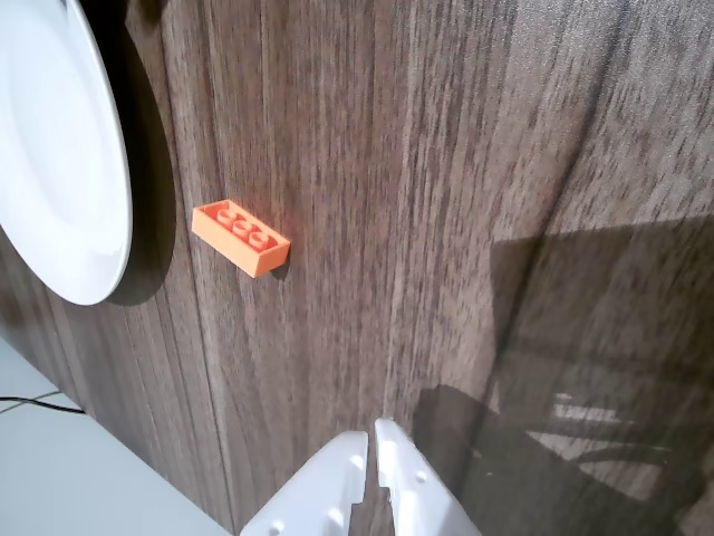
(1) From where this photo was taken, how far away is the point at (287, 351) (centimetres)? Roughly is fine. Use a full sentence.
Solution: From the lens, the point at (287, 351) is about 18 centimetres away.
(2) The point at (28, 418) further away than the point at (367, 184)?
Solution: Yes.
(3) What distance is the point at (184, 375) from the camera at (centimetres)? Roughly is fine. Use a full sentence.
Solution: The range from the camera to the point at (184, 375) is 24 centimetres.
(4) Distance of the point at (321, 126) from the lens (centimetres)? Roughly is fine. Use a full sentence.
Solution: Looking through the camera, the point at (321, 126) is about 12 centimetres away.
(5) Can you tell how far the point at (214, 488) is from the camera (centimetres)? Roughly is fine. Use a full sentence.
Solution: Measured from the camera, the point at (214, 488) is 28 centimetres away.
